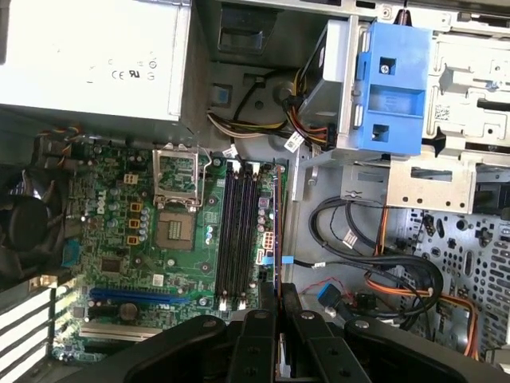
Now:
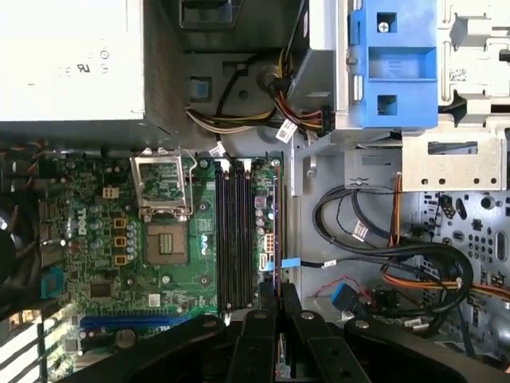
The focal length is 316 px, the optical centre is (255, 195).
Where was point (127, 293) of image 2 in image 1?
[135, 271]
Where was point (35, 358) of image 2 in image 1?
[45, 320]
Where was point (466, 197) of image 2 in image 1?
[445, 218]
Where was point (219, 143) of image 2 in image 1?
[232, 145]
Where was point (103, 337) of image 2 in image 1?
[109, 308]
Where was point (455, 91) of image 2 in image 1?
[438, 127]
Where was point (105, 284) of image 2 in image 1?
[115, 260]
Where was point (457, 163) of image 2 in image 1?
[434, 187]
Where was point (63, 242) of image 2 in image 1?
[83, 219]
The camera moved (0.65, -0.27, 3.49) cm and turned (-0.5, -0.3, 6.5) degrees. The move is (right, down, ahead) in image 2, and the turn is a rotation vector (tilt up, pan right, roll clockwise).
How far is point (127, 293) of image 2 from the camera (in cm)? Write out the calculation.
In image 1: (135, 271)
Lens distortion: small
Corrected for the turn = (135, 271) rotated by (0.5, 0.3, -6.5) degrees = (146, 281)
Shift in x = 146 - 127 = 19 px
Pixels from centre = 146 - 255 = -109 px
Depth = (focal length · move right - pixels from centre · move ahead) / shift = (316 · 0.65 - (-109) · 3.49) / 19 = (205.4 - (-380.41)) / 19 = 585.81 / 19 = 30.8 cm
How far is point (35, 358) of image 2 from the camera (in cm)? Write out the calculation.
In image 1: (45, 320)
Lens distortion: small
Corrected for the turn = (45, 320) rotated by (0.5, 0.3, -6.5) degrees = (63, 339)
Shift in x = 63 - 35 = 28 px
Pixels from centre = 63 - 255 = -192 px
Depth = (focal length · move right - pixels from centre · move ahead) / shift = (316 · 0.65 - (-192) · 3.49) / 28 = (205.4 - (-670.08)) / 28 = 875.48 / 28 = 31.3 cm
